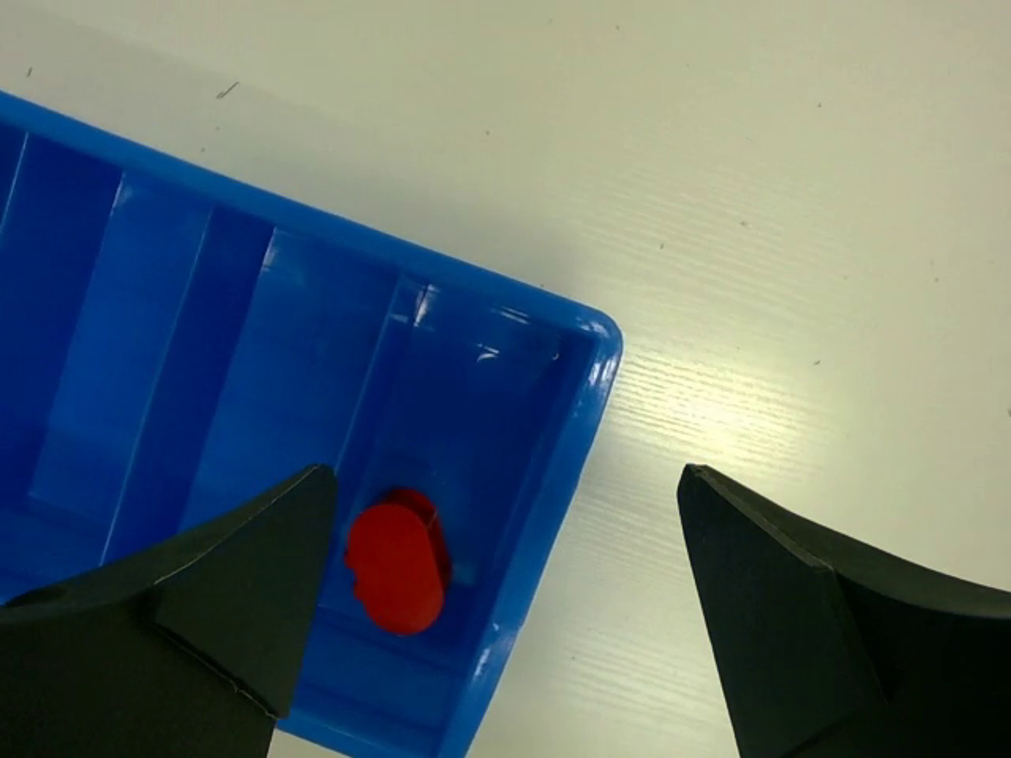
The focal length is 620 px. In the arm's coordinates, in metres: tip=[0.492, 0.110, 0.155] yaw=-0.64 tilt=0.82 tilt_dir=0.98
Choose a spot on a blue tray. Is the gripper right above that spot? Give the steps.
Blue tray: at (212, 335)
Going straight down, the gripper lands at: (523, 416)
Offset right in the picture ~ -0.143 m
Offset up in the picture ~ 0.040 m
Picture right, in the arm's axes = (cos(yaw), sin(yaw)) = (cos(-0.64), sin(-0.64)) = (0.802, -0.597)
Picture up, in the arm's axes = (-sin(yaw), cos(yaw)) = (0.597, 0.802)
Move = offset right * picture right + offset up * picture up = -0.143 * (0.802, -0.597) + 0.040 * (0.597, 0.802) = (-0.091, 0.117) m
New position = tip + move = (0.492, 0.110) + (-0.091, 0.117) = (0.401, 0.227) m
Distance to move = sqrt((-0.091)**2 + 0.117**2) = 0.148 m
Lined up (within 0.02 m)? 0.148 >= 0.02, so no
